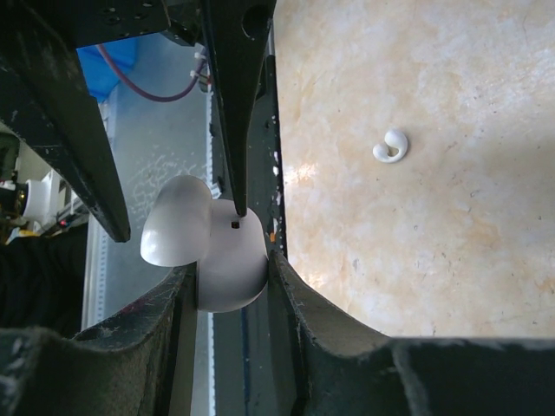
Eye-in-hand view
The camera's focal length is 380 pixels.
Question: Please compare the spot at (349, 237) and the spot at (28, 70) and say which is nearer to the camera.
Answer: spot at (28, 70)

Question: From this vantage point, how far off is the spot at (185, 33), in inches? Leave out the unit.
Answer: 16.4

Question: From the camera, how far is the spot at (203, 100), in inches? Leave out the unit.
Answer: 21.2

